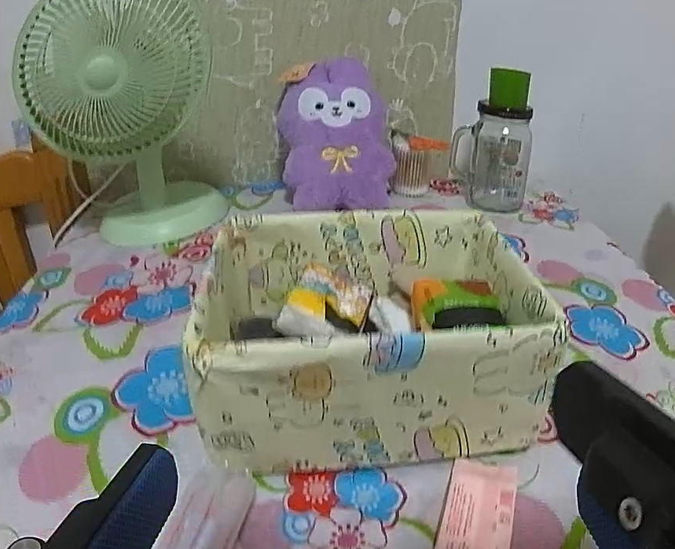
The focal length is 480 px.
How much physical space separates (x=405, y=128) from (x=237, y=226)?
429 mm

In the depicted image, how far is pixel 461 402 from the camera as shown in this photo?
23.8 centimetres

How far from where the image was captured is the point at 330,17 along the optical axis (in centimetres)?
60.2

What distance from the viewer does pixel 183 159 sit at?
0.679 meters

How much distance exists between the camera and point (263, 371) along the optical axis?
0.705 ft

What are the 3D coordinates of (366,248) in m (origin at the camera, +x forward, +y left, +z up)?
(0.356, -0.021, 0.019)

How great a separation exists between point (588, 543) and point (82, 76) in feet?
1.780

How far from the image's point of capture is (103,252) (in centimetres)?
52.6

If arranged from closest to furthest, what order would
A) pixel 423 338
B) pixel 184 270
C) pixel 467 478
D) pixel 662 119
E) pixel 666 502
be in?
pixel 666 502 < pixel 423 338 < pixel 467 478 < pixel 184 270 < pixel 662 119

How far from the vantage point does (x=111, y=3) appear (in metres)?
0.373

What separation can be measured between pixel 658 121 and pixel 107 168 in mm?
925

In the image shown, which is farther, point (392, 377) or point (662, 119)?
point (662, 119)

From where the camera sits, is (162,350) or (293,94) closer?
(162,350)

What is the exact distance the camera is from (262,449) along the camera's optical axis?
0.797 feet

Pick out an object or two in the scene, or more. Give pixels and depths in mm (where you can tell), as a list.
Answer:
- pink paper slip (472,536): 215 mm
- glass jar (500,155)
- fabric box (370,399): 232 mm

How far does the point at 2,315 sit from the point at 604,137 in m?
0.896

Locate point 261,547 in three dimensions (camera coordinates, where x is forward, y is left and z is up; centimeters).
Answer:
(22.3, 4.2, -14.2)

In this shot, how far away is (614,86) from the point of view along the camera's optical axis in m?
0.668
